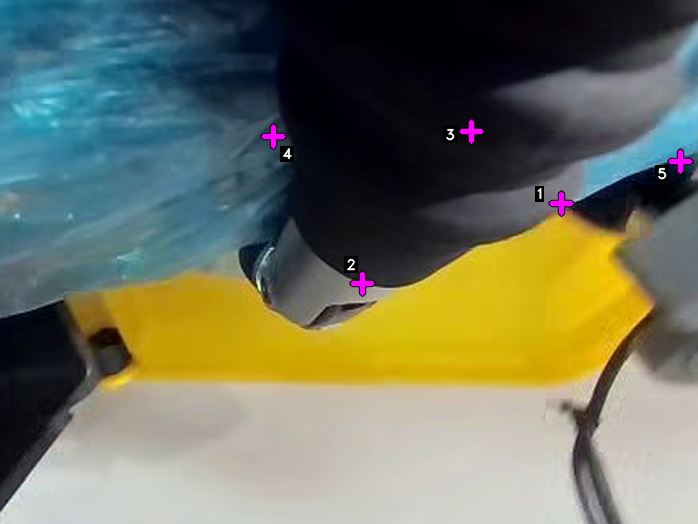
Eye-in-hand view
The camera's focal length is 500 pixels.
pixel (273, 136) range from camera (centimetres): 9.2
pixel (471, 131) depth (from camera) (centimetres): 6.3
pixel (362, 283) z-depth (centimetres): 9.8
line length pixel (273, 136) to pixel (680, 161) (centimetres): 16.1
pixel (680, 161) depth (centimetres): 18.9
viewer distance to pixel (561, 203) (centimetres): 8.3
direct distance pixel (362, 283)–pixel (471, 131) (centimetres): 4.2
